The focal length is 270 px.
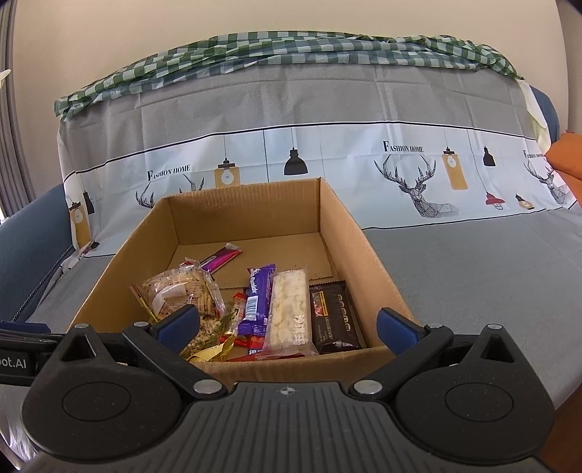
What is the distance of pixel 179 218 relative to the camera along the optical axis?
0.467m

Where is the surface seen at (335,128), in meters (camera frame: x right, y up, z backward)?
(0.121, 0.293, -0.645)

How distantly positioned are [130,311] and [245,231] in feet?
0.837

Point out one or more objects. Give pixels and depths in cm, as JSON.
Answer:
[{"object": "dark chocolate bar", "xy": [336, 316], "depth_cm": 29.2}, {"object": "white puffed-rice bar", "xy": [291, 309], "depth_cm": 28.0}, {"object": "pink packet", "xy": [222, 258], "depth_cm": 43.8}, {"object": "cardboard box", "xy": [363, 254], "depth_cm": 26.6}, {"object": "grey sofa cover", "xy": [473, 273], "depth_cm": 38.8}, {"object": "purple bar", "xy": [258, 298], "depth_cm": 30.5}]

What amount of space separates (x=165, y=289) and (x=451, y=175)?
0.747 m

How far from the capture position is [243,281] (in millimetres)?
397

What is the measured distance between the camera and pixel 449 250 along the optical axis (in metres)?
0.456

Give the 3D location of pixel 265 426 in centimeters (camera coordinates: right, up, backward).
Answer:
(-0.4, -3.6, -4.5)

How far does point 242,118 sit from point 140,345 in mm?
654

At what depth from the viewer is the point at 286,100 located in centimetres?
62.1

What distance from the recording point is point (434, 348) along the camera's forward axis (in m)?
0.071

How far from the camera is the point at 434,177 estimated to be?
0.650m

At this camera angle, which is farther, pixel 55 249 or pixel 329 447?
pixel 55 249

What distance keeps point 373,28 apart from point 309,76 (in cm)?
37.8

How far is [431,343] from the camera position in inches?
2.92

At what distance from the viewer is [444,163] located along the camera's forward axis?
65.7 centimetres

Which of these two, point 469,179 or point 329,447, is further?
point 469,179
